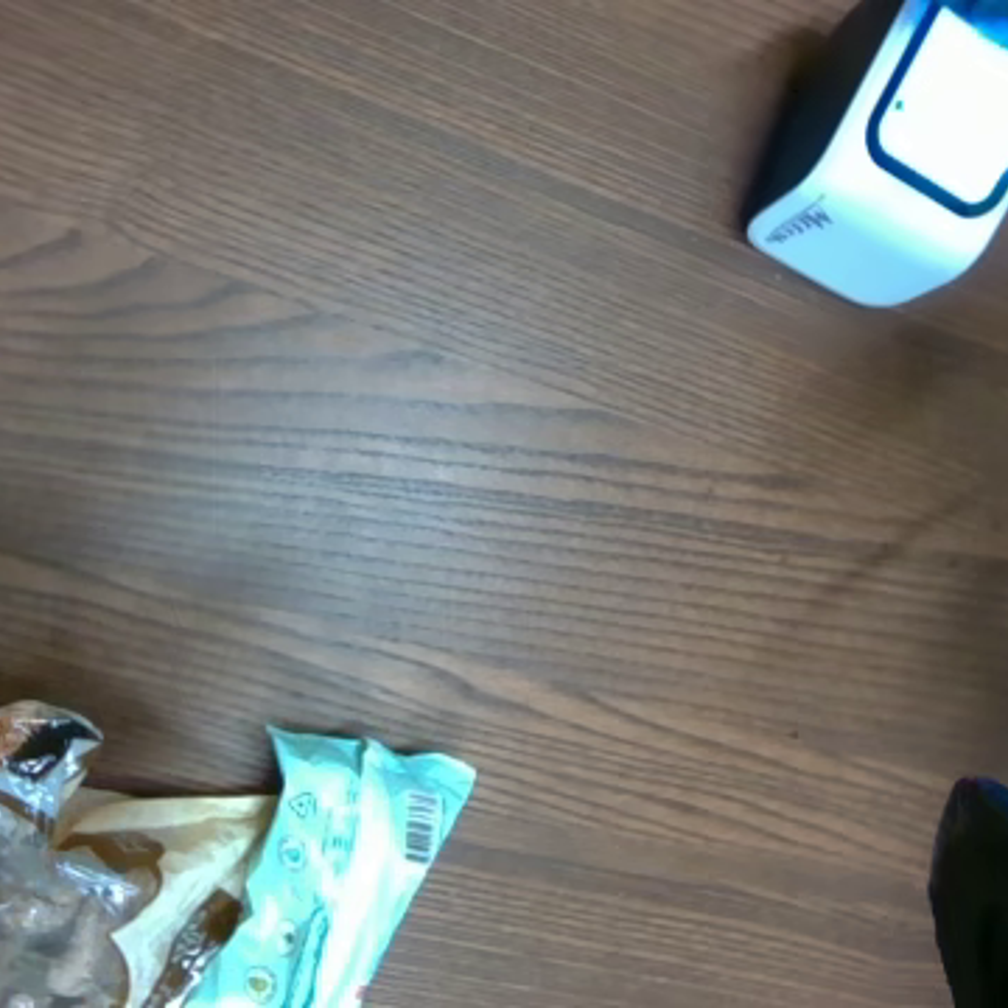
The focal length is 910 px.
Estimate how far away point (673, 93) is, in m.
0.414
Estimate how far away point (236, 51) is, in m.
0.357
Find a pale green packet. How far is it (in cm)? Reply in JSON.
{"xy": [373, 802], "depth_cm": 32.7}
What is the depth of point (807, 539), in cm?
43.2
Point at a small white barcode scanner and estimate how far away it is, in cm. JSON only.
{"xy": [922, 113], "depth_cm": 36.5}
